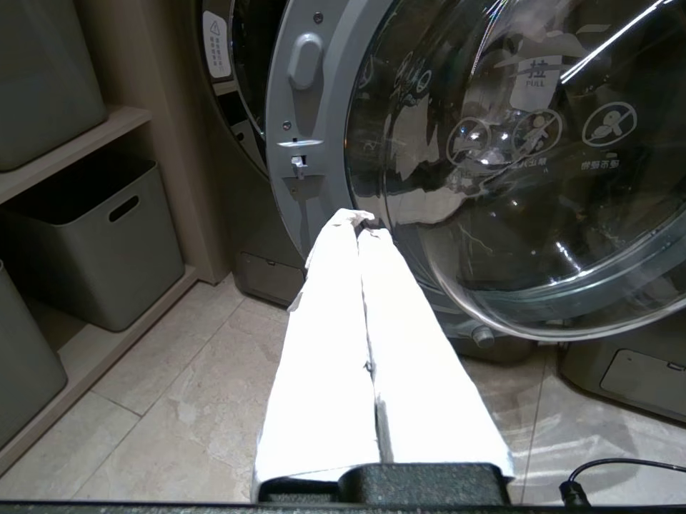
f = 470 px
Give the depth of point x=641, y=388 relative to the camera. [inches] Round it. Point x=641, y=388 sits about 33 in away.
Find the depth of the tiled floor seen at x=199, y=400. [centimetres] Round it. 93 cm.
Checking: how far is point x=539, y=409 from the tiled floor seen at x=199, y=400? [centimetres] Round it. I get 66 cm.
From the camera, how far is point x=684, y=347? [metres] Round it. Close to 0.75 m.
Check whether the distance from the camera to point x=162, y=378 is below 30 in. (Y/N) N
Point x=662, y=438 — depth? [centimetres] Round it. 83 cm or so.
